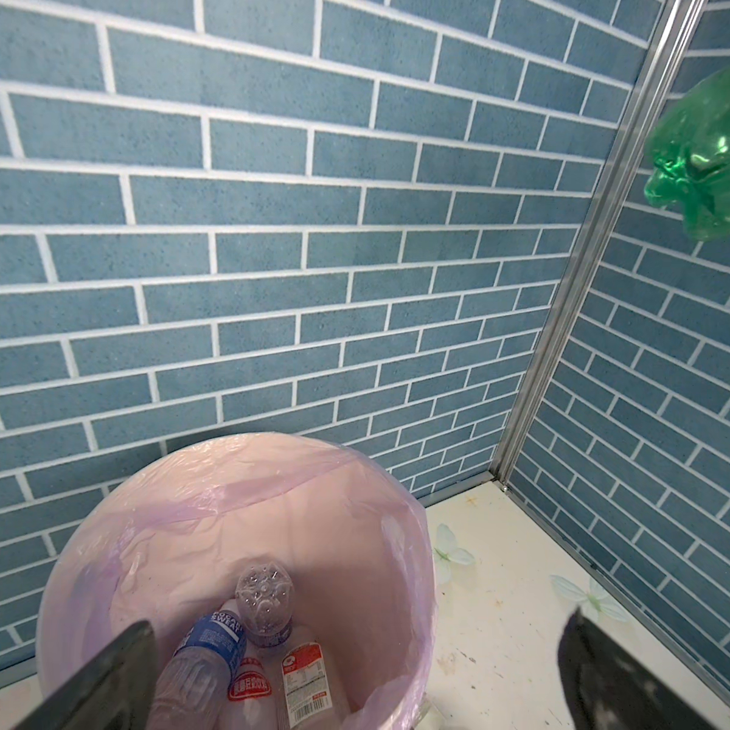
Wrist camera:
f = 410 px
Question: Is the blue-labelled bottle at (208, 651) at a distance of less than 20 cm from the tips of the gripper fingers?
Answer: Nope.

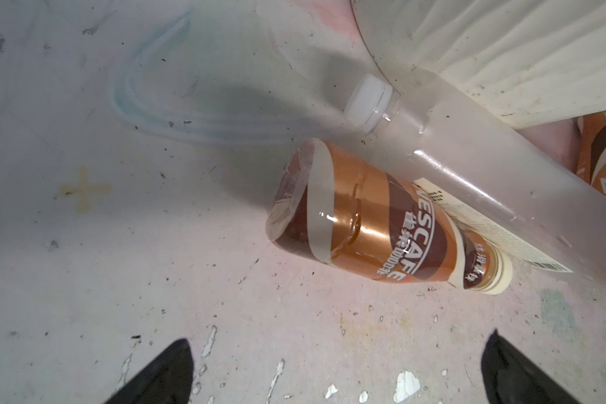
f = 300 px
Question: Is the brown-labelled bottle at (372, 228) at a distance of less than 3 cm from the tips of the gripper fingers?
Answer: Nope.

